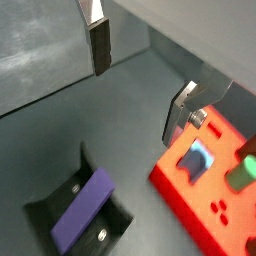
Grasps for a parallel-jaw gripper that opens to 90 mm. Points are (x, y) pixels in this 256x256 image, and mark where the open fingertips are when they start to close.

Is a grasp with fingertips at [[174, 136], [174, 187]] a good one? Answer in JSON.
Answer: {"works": false, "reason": "slips"}

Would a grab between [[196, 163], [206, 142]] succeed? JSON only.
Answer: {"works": false, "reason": "finger_hits_object"}

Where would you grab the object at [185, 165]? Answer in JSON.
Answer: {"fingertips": [[175, 144], [211, 185]]}

